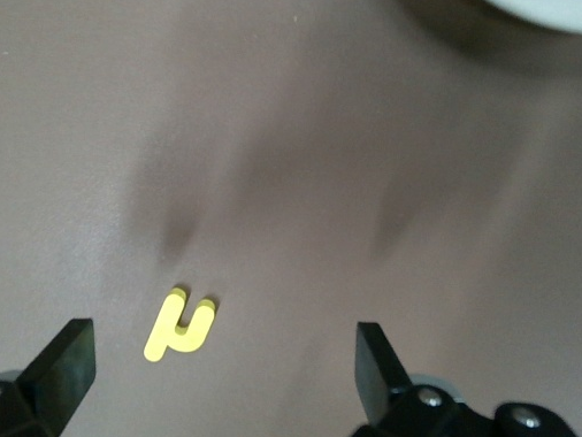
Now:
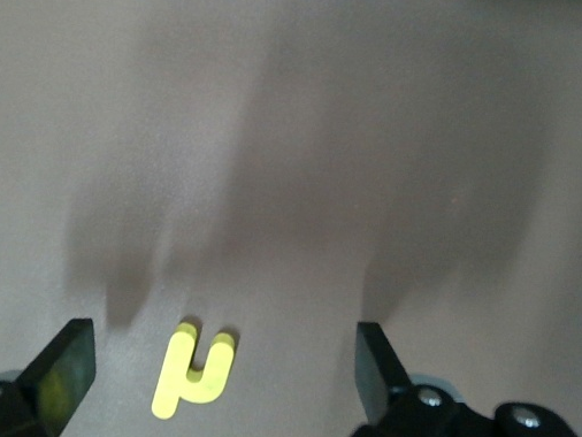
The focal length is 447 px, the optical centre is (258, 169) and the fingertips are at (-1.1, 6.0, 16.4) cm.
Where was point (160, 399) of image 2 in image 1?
[151, 345]
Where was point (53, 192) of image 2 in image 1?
[83, 173]
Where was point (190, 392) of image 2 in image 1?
[176, 342]
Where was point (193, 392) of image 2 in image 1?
[178, 343]
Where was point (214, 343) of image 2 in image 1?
[199, 306]
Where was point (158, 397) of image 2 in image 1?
[150, 343]
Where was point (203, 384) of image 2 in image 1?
[186, 337]
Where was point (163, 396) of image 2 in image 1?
[154, 343]
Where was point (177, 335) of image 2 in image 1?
[171, 296]
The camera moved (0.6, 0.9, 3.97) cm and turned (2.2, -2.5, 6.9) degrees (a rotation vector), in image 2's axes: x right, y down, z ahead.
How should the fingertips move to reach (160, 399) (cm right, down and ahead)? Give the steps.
Same point in image 1: (151, 345)
Lens distortion: small
Corrected for the turn = (151, 345) rotated by (-2.2, 2.5, -6.9) degrees = (193, 374)
Parallax in x = 193 - 160 = 33 px
Pixels from centre = 193 - 258 = -65 px
Depth = (focal length * move right - pixels from centre * move ahead) / parallax = (447 * 0.6 - (-65) * 3.97) / 33 = (268.2 - (-258.05)) / 33 = 526.25 / 33 = 15.9 cm
Right of the camera = (x - centre x) * depth / focal length = (160 - 258) * 15.9 / 447 = -3.5 cm
Down from the camera = (y - centre y) * depth / focal length = (399 - 169) * 15.9 / 447 = 8.2 cm
Offset = (right, down, depth) - fingertips = (-3.5, 8.2, 15.9) - (-1.1, 6.0, 16.4) = (-2.4, 2.2, -0.5) cm
Would the fingertips close on that exact spot? no
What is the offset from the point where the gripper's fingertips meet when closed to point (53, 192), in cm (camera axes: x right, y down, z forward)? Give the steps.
Same point in image 1: (83, 173)
Lens distortion: small
Corrected for the turn = (83, 173) rotated by (-2.2, 2.5, -6.9) degrees = (108, 209)
Parallax in x = 108 - 53 = 55 px
Pixels from centre = 108 - 258 = -150 px
Depth = (focal length * move right - pixels from centre * move ahead) / parallax = (447 * 0.6 - (-150) * 3.97) / 55 = (268.2 - (-595.5)) / 55 = 863.7 / 55 = 15.7 cm
Right of the camera = (x - centre x) * depth / focal length = (53 - 258) * 15.7 / 447 = -7.2 cm
Down from the camera = (y - centre y) * depth / focal length = (192 - 169) * 15.7 / 447 = 0.8 cm
Offset = (right, down, depth) - fingertips = (-7.2, 0.8, 15.7) - (-1.1, 6.0, 16.4) = (-6.1, -5.2, -0.7) cm
Would the fingertips close on that exact spot? no
